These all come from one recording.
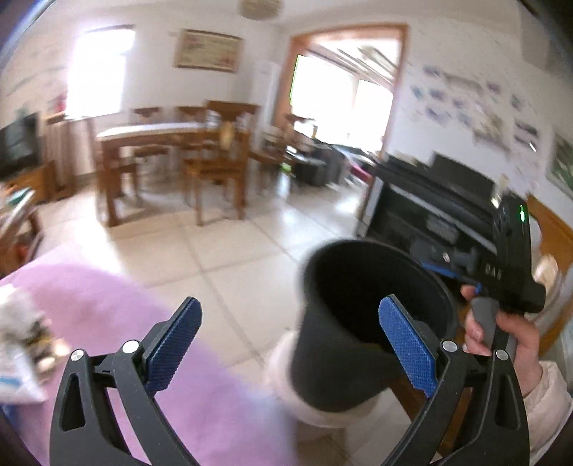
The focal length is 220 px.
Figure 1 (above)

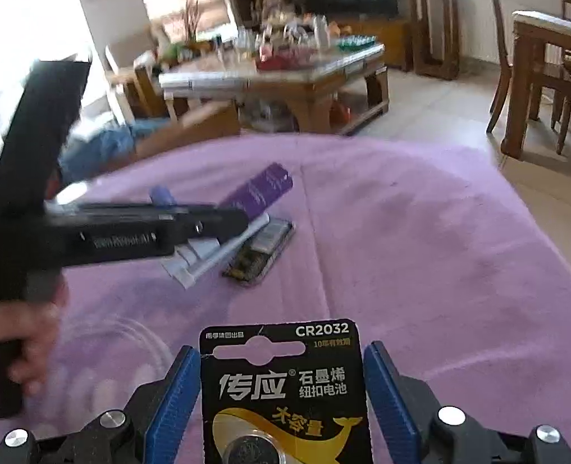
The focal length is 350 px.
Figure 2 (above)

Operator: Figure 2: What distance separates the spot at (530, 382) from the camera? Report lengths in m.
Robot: 0.13 m or so.
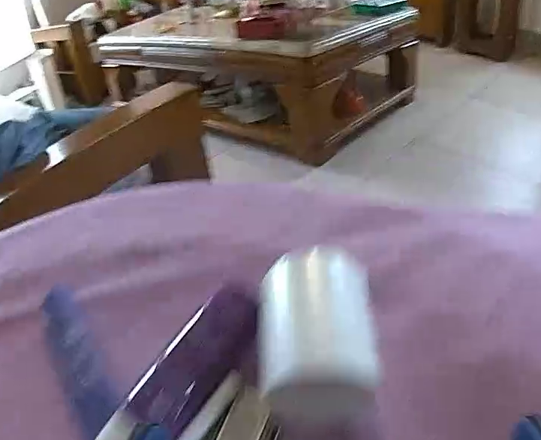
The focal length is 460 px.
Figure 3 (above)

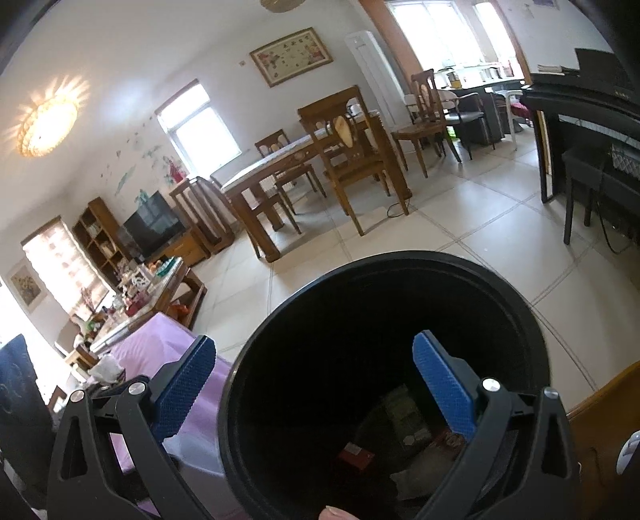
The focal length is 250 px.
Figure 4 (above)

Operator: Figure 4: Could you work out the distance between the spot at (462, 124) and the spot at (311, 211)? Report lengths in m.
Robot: They're about 1.86 m apart.
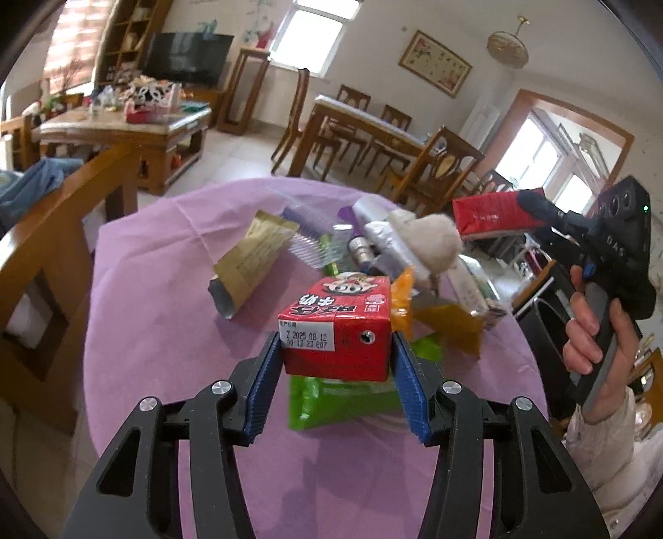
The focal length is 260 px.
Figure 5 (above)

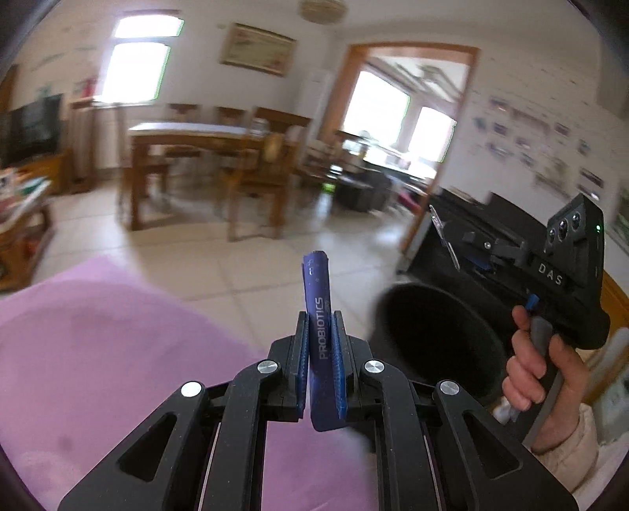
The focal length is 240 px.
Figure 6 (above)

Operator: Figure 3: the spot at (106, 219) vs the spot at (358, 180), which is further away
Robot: That's the spot at (358, 180).
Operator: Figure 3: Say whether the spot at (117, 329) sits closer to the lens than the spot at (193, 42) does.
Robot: yep
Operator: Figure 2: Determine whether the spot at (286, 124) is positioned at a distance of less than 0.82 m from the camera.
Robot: nope
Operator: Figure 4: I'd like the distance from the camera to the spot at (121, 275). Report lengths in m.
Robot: The camera is 3.33 m from the spot at (121, 275).
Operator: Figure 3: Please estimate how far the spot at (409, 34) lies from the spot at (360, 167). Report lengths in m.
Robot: Best guess: 0.72 m.
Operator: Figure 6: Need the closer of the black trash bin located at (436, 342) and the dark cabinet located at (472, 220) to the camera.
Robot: Closer: the black trash bin
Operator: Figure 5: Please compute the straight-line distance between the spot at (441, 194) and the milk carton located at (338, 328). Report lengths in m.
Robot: 2.02 m
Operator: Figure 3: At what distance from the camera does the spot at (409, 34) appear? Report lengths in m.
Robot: That's 1.86 m.
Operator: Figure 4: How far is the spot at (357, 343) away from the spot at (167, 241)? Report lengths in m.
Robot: Just about 3.74 m.
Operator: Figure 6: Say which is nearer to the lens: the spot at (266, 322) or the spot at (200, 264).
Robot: The spot at (266, 322), by the look of it.
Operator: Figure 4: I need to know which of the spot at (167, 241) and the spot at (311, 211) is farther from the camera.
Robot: The spot at (167, 241) is the farther one.
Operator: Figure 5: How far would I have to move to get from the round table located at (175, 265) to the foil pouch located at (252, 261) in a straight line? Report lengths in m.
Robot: Around 0.09 m.
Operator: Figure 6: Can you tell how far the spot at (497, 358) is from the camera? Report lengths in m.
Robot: Around 0.31 m.
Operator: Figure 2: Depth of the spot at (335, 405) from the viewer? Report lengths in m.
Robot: I'd say 0.11 m.
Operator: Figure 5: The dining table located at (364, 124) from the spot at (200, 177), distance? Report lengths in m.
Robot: Around 1.29 m.
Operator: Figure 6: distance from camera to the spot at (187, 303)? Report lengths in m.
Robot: 1.13 m or so.
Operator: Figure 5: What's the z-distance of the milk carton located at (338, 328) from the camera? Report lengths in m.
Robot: Depth: 0.11 m.
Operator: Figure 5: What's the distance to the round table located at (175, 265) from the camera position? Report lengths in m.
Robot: 0.22 m, roughly.
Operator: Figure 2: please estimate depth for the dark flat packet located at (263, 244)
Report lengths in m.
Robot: That's 0.23 m.
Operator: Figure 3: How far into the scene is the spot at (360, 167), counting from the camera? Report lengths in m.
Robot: The depth is 1.66 m.
